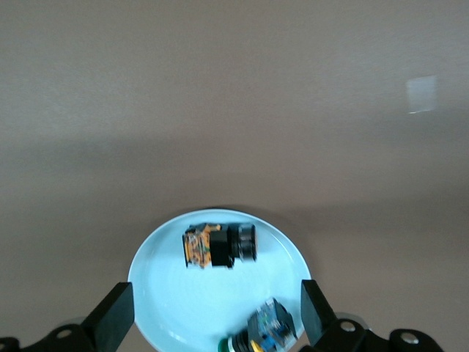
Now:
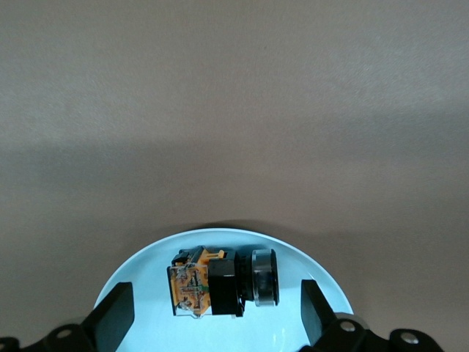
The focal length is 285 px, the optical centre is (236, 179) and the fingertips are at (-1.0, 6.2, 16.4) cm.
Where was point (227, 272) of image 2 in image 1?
[222, 239]
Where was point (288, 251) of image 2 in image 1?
[264, 226]
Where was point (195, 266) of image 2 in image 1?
[201, 234]
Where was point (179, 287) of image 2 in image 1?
[190, 248]
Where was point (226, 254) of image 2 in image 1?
[221, 227]
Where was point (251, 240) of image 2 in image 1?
[239, 218]
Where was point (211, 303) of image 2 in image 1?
[211, 260]
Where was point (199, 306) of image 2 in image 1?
[203, 261]
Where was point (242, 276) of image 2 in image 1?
[232, 242]
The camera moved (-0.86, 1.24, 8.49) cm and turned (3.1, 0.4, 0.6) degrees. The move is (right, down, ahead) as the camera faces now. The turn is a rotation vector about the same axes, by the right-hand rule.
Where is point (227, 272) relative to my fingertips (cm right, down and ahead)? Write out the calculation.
Same point in image 1: (222, 239)
Lens distortion: small
Without the rotation = (222, 239) rotated by (-3.1, -0.4, -0.6) degrees = (221, 255)
Shift in y = 255 - 272 = -17 px
Pixels from centre = 255 - 179 = 76 px
Depth = (focal length × move down - pixels from centre × move ahead) / shift = (285 × 1.24 - 76 × 8.49) / (-17) = (353.4 - 645.24) / (-17) = -291.84 / (-17) = 17.2 cm
Right of the camera = (x - centre x) × depth / focal length = (227 - 236) × 17.2 / 285 = -0.5 cm
Down from the camera = (y - centre y) × depth / focal length = (272 - 179) × 17.2 / 285 = 5.6 cm
Offset = (right, down, depth) - fingertips = (-0.5, 5.6, 17.2) - (-1.0, 6.2, 16.4) = (0.5, -0.6, 0.8) cm
Between the fingers? maybe
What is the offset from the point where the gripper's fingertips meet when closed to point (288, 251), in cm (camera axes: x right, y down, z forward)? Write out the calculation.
Same point in image 1: (264, 226)
Lens distortion: small
Without the rotation = (264, 226) rotated by (-3.1, -0.4, -0.6) degrees = (263, 242)
Shift in x = 263 - 288 = -25 px
Pixels from centre = 263 - 236 = 27 px
Depth = (focal length × move right - pixels from centre × move ahead) / shift = (285 × (-0.86) - 27 × 8.49) / (-25) = (-245.1 - 229.23) / (-25) = -474.33 / (-25) = 19.0 cm
Right of the camera = (x - centre x) × depth / focal length = (288 - 236) × 19.0 / 285 = 3.5 cm
Down from the camera = (y - centre y) × depth / focal length = (251 - 179) × 19.0 / 285 = 4.8 cm
Offset = (right, down, depth) - fingertips = (3.5, 4.8, 19.0) - (-1.0, 6.2, 16.4) = (4.5, -1.4, 2.6) cm
Between the fingers? no
